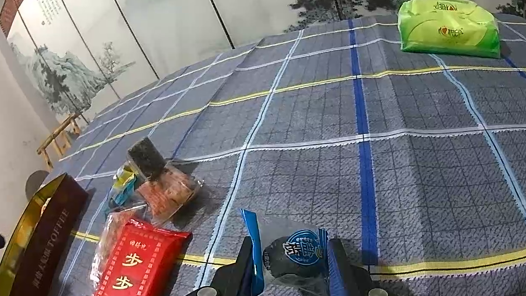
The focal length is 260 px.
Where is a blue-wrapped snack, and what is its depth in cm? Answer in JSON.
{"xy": [288, 250], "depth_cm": 10.6}
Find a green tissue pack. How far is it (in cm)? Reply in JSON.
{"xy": [433, 23], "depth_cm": 24.0}
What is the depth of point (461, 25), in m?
0.223
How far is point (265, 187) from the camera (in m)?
0.197
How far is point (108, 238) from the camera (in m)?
0.190
